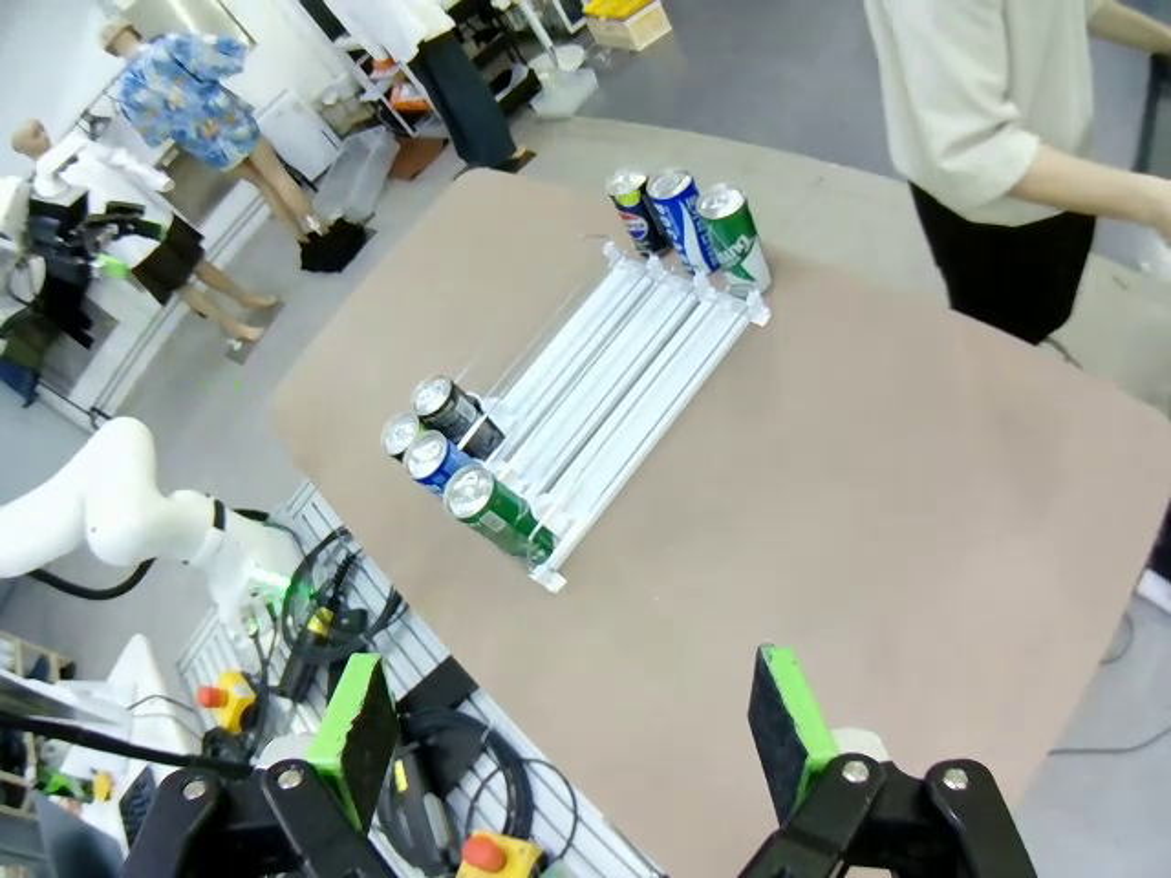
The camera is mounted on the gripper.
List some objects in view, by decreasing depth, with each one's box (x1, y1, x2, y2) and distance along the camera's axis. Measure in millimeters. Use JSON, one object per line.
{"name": "clear plastic bin", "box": [315, 128, 399, 223], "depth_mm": 3041}
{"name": "clear plastic bin", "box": [531, 49, 598, 119], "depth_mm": 2835}
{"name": "cardboard box", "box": [586, 0, 671, 51], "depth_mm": 2832}
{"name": "blue floral shirt", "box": [112, 35, 260, 170], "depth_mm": 2118}
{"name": "white metal rail rack", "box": [485, 241, 770, 593], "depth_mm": 750}
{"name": "black soda can", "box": [606, 168, 671, 256], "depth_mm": 735}
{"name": "blue soda can", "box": [648, 170, 719, 274], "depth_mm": 680}
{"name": "black soda can", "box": [412, 375, 505, 459], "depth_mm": 676}
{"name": "green soda can", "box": [697, 185, 772, 293], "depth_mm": 649}
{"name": "blue soda can", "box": [404, 430, 474, 498], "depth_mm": 618}
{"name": "green soda can", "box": [445, 463, 558, 565], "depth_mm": 578}

